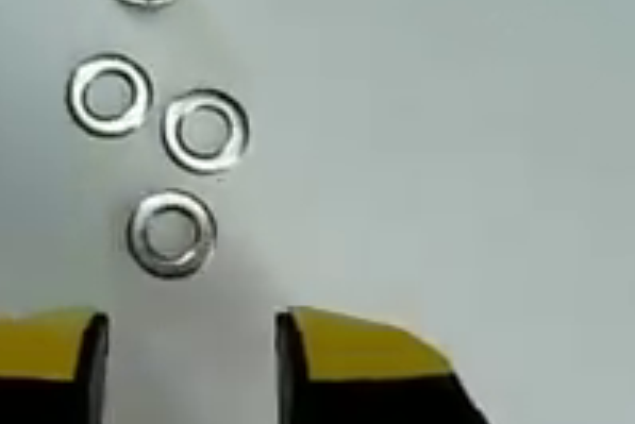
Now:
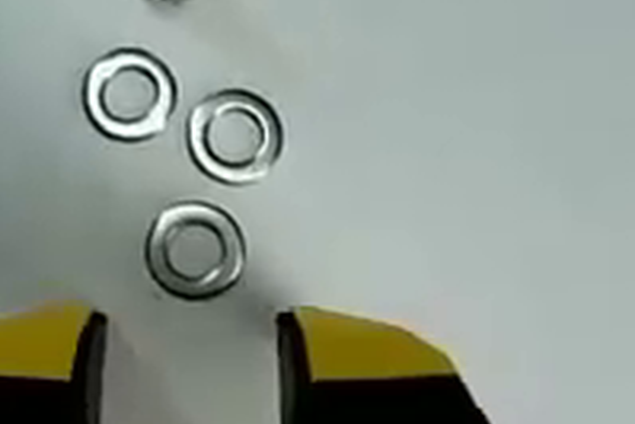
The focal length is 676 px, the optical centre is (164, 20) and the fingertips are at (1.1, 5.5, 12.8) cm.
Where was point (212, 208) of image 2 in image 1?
[187, 195]
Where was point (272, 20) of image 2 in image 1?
[237, 26]
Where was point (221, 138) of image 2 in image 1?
[194, 132]
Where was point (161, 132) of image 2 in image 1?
[138, 128]
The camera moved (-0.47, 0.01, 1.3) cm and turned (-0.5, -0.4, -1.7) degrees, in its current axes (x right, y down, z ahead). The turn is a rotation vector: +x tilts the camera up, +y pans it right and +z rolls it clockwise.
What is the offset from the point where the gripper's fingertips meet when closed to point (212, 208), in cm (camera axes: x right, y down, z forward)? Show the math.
Same point in image 1: (187, 195)
Lens distortion: small
Without the rotation = (187, 195) rotated by (0.5, 0.4, 1.7) degrees = (187, 189)
Parallax in x = 187 - 212 = -25 px
Pixels from centre = 187 - 164 = 23 px
Depth = (focal length * move right - pixels from centre * move ahead) / parallax = (676 * (-0.47) - 23 * 1.3) / (-25) = (-317.72 - 29.9) / (-25) = -347.62 / (-25) = 13.9 cm
Right of the camera = (x - centre x) * depth / focal length = (212 - 164) * 13.9 / 676 = 1.0 cm
Down from the camera = (y - centre y) * depth / focal length = (208 - 20) * 13.9 / 676 = 3.9 cm
From the fingertips = (right, down, depth) - fingertips = (1.0, 3.9, 13.9) - (1.1, 5.5, 12.8) = (-0.1, -1.6, 1.1) cm
Between the fingers? maybe
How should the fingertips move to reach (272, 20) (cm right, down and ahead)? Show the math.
Same point in image 1: (237, 26)
Lens distortion: small
Without the rotation = (237, 26) rotated by (0.5, 0.4, 1.7) degrees = (242, 22)
Parallax in x = 242 - 272 = -30 px
Pixels from centre = 242 - 164 = 78 px
Depth = (focal length * move right - pixels from centre * move ahead) / parallax = (676 * (-0.47) - 78 * 1.3) / (-30) = (-317.72 - 101.4) / (-30) = -419.12 / (-30) = 14.0 cm
Right of the camera = (x - centre x) * depth / focal length = (272 - 164) * 14.0 / 676 = 2.2 cm
Down from the camera = (y - centre y) * depth / focal length = (20 - 20) * 14.0 / 676 = 0.0 cm
From the fingertips = (right, down, depth) - fingertips = (2.2, 0.0, 14.0) - (1.1, 5.5, 12.8) = (1.1, -5.5, 1.2) cm
Between the fingers? no
